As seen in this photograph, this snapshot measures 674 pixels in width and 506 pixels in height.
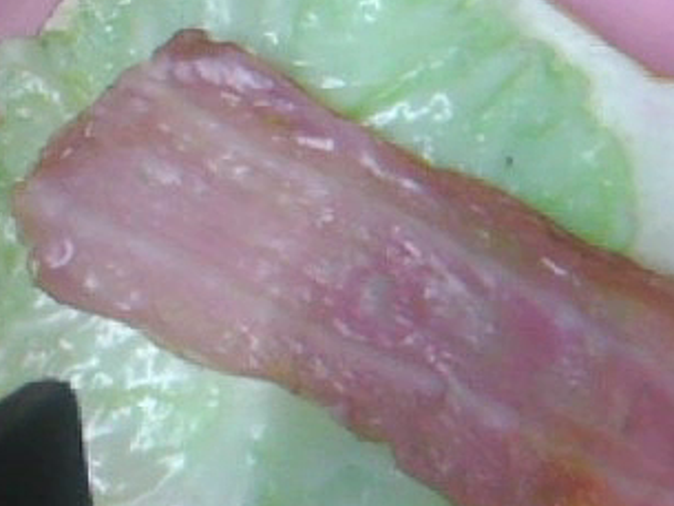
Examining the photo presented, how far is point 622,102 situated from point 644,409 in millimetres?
50

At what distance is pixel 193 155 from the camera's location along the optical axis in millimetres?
186

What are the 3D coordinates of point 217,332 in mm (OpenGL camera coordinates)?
(-19, -12, -182)

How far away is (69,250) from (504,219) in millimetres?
71

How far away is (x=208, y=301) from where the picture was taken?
0.599 ft

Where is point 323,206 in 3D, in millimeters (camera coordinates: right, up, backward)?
(-2, 8, -180)

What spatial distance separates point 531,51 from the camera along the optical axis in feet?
0.585

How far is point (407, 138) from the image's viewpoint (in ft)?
0.590

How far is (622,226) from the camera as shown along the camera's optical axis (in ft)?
0.571

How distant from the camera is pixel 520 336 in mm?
170

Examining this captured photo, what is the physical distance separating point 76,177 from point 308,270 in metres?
0.042

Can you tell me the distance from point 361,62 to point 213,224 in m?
0.036

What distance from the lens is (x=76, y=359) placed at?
0.187 metres

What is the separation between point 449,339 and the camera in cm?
17.2

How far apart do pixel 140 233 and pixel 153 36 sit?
0.110 ft

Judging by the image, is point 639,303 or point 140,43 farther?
point 140,43

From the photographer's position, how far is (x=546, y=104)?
6.96 inches

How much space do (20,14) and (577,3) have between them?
0.331 feet

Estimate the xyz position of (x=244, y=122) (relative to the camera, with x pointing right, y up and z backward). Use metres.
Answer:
(-0.015, 0.021, -0.183)
